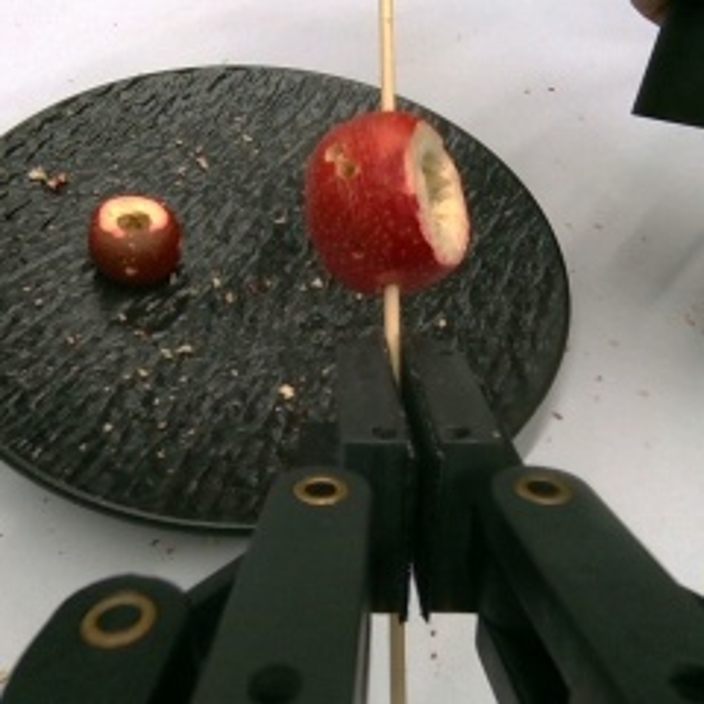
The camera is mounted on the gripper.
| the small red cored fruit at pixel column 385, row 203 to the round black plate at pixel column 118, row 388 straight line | 12.3 cm |
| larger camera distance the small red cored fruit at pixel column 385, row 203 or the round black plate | the round black plate |
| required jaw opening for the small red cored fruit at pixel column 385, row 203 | 2.2 cm |
